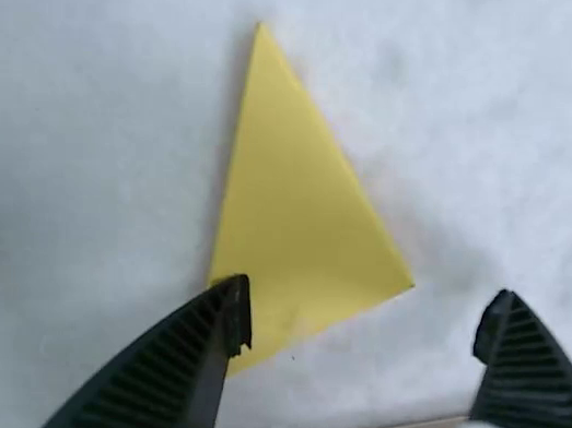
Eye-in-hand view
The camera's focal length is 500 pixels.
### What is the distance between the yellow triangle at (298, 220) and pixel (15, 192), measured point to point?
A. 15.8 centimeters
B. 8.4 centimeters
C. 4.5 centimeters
B

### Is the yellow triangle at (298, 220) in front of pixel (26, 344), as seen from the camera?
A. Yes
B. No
A

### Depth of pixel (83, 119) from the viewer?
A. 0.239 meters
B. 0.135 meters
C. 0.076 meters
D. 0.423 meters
B

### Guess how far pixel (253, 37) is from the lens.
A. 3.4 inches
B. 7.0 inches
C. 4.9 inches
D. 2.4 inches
C

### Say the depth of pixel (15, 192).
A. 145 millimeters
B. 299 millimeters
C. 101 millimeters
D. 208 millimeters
A

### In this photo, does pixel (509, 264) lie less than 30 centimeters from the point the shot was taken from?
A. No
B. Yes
B

